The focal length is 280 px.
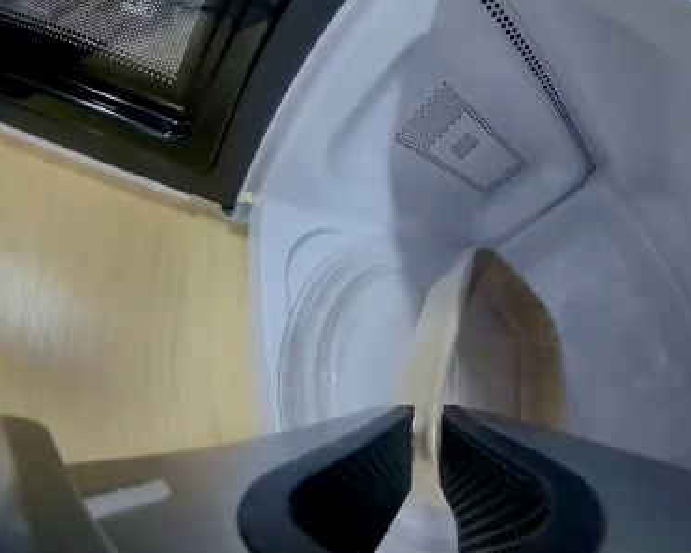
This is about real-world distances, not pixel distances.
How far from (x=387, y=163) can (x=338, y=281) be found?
0.330 feet

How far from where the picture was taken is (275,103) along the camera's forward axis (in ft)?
0.487

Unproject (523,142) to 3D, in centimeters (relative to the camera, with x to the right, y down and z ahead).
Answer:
(14.8, -12.0, 19.7)

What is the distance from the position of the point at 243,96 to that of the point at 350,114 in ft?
0.197

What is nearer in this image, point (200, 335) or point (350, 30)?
point (350, 30)

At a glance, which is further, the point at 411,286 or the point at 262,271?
the point at 411,286

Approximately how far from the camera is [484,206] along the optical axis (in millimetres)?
275

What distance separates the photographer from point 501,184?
0.811 feet

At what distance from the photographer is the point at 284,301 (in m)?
0.164

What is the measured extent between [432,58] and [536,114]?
0.317 ft

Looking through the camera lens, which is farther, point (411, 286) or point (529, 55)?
point (411, 286)

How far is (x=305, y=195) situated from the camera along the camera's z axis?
0.197 m

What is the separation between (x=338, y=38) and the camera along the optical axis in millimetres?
116

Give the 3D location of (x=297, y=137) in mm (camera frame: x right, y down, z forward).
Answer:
(-31, -81, 162)

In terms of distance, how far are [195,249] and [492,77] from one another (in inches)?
9.00

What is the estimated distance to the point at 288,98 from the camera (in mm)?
145

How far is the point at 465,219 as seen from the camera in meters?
0.280
